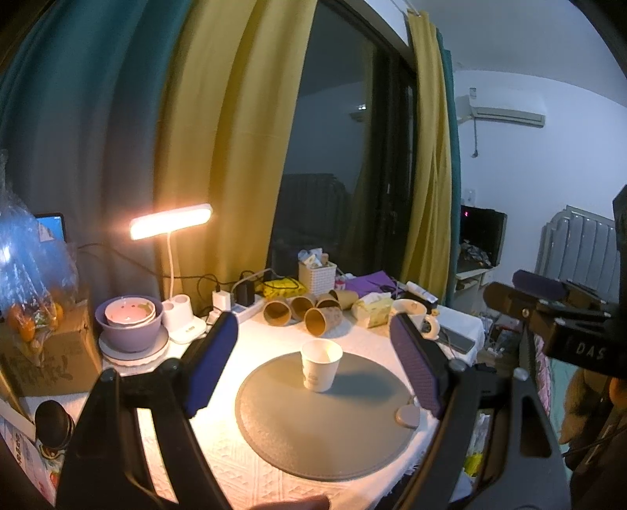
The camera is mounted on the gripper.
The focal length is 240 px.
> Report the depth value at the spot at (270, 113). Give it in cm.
53.2 cm
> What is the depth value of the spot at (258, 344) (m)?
0.519 m
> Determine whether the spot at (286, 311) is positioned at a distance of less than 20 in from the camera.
no
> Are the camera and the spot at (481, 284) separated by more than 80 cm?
yes
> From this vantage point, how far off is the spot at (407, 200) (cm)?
126.0 cm
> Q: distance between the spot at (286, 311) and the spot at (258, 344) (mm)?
142 mm
